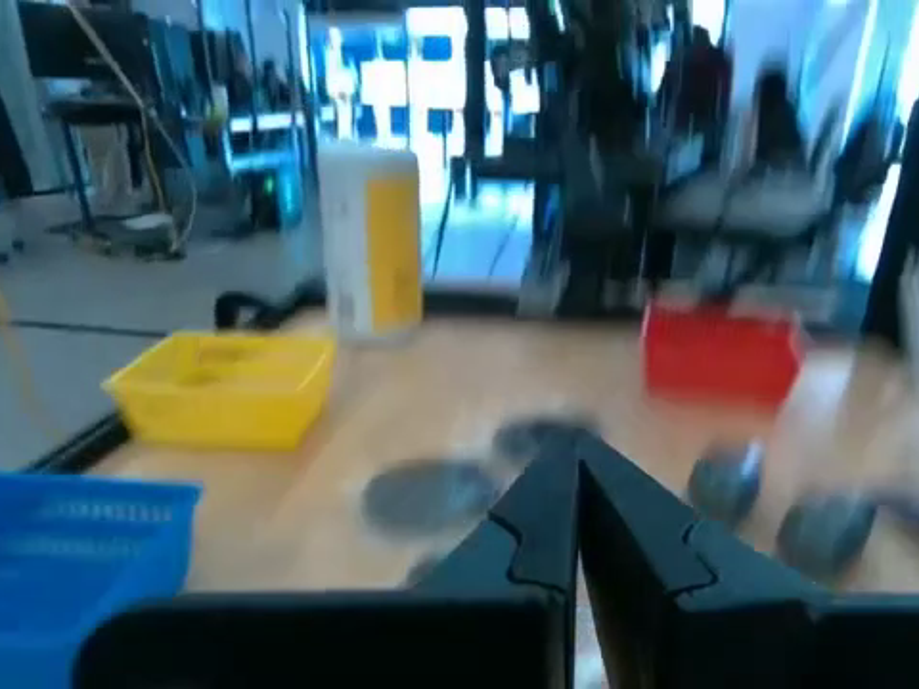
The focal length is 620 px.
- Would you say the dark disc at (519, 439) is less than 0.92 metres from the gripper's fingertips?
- Yes
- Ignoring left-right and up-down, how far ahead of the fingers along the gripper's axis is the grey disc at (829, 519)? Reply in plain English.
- Still 0.216 metres.
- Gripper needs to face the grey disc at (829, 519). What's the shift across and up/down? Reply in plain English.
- 0.178 metres right and 0.165 metres down to line up with the grey disc at (829, 519).
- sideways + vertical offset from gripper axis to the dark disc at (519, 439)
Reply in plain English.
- Aligning the claw with the dark disc at (519, 439) in the gripper frame takes 0.007 metres left and 0.192 metres down.
